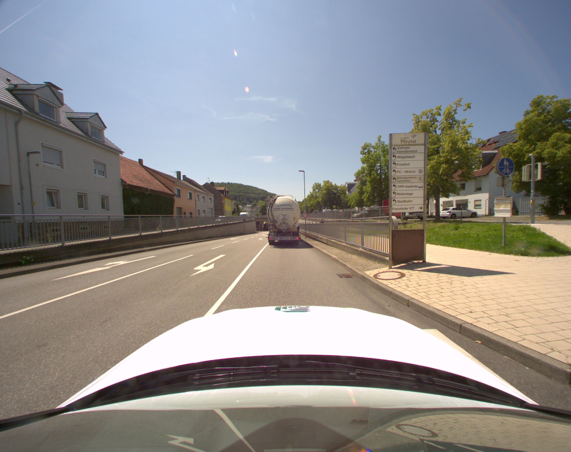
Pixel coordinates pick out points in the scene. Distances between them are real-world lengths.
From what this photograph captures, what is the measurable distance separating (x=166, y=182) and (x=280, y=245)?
24614 millimetres

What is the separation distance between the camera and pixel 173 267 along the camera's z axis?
7.99m

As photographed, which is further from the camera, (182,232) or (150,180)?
(150,180)

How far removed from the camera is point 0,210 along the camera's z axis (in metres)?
12.3

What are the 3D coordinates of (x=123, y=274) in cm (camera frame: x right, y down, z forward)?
(-534, 157, 688)

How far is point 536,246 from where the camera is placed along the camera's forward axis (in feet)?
21.9

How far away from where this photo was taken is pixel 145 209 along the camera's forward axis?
24.5 meters

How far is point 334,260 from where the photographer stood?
9.05m

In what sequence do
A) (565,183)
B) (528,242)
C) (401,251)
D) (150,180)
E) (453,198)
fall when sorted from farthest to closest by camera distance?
(453,198)
(150,180)
(565,183)
(528,242)
(401,251)

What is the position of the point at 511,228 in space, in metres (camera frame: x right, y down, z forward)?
(9.93, 0.15, 9.57)

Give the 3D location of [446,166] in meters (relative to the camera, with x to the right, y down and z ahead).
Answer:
(10.54, -3.88, 14.32)

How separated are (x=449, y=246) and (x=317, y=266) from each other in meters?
5.75

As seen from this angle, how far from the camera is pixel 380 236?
7336mm

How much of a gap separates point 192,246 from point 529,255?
19.0 meters

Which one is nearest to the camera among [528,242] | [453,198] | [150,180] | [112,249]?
[528,242]

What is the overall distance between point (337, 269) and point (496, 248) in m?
5.37

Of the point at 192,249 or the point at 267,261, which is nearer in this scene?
the point at 267,261

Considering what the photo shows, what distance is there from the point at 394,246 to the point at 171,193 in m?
32.5

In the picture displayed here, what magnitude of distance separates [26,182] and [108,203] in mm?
6536

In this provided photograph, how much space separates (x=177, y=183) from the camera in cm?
3567

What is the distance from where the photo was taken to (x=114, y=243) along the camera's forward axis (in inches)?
465

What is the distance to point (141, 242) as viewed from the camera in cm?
1424

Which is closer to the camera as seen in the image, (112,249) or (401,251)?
(401,251)
